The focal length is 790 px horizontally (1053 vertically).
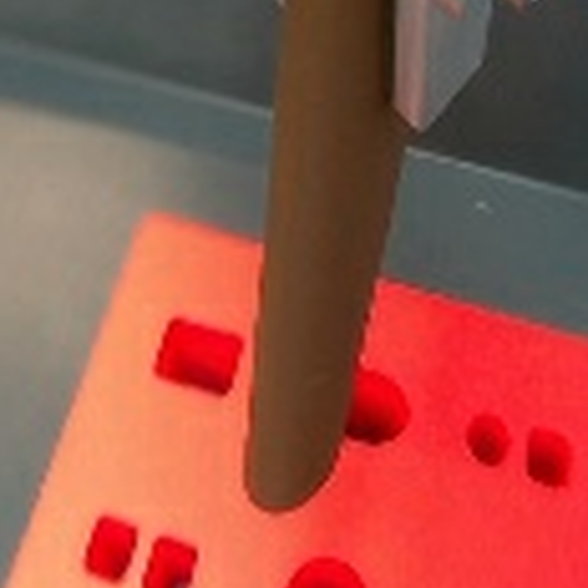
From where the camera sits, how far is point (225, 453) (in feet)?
1.10

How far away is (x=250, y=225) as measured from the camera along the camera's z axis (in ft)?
1.45

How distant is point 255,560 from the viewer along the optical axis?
0.32 meters

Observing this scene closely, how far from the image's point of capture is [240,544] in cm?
32.1

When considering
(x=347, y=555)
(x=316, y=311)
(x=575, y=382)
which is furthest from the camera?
(x=575, y=382)

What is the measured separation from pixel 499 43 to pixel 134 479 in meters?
0.25

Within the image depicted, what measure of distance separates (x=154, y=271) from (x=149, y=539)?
0.310 ft

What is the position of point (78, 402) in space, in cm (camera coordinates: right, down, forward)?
(-9.2, 3.4, 34.7)

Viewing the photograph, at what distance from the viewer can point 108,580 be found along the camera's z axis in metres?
0.34

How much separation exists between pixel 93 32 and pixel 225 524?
26.0 centimetres

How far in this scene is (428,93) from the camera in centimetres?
13.2

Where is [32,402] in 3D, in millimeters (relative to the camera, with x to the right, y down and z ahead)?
(-128, 39, 402)

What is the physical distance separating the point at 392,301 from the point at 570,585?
0.12 metres

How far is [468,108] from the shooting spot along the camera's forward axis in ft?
1.43

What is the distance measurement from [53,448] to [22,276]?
8.0 centimetres

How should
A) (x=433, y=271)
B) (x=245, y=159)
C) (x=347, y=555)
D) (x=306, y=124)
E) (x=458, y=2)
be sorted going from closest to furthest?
(x=458, y=2) → (x=306, y=124) → (x=347, y=555) → (x=433, y=271) → (x=245, y=159)

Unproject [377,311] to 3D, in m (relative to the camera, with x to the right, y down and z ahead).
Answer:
(0.038, 0.005, 0.362)

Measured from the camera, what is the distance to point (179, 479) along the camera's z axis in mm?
332

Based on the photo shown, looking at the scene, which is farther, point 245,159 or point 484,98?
point 245,159

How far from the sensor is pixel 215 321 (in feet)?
1.19

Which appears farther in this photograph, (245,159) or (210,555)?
(245,159)

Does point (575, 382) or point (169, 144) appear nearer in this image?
point (575, 382)

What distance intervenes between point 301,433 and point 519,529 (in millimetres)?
142
